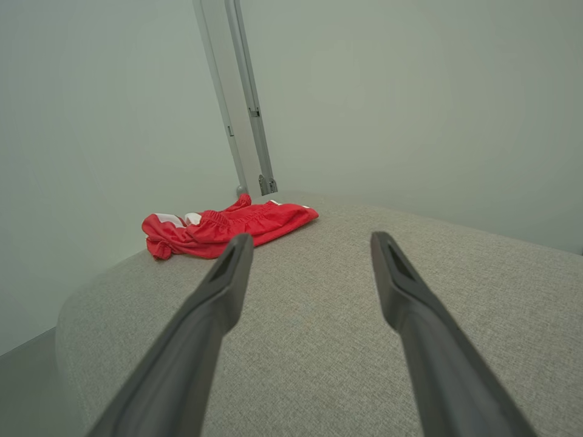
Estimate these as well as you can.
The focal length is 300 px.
- distance from camera to the point located at <222, 229>? Answer in a sentence.
- I'd estimate 16.9 inches.
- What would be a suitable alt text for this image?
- A robot gripper facing a bunched-up red cloth on a speckled surface.
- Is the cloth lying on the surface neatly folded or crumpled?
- It is crumpled in a loose heap.
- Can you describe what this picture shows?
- Two dark gripper fingers reach over a speckled grey-beige surface, with a crumpled red and white cloth lying toward the back near pale walls and a metal post.
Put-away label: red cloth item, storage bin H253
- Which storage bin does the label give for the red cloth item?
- Bin H253
- Next, the distance between the spot at <61, 122> and the point located at <222, 229>. Tell me briefly.
- Approximately 21.3 inches.
